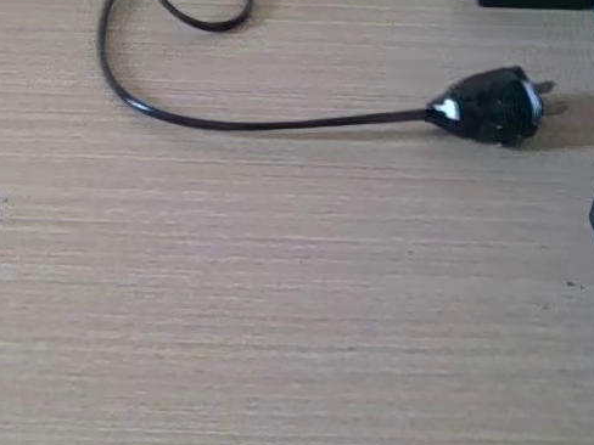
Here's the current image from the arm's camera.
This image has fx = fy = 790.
Determine whether the black USB plug at (487, 110) is narrower than 19 mm.
(A) Yes
(B) No
B
depth of the black USB plug at (487, 110)
(A) 336 mm
(B) 615 mm
(C) 184 mm
(D) 101 mm
A
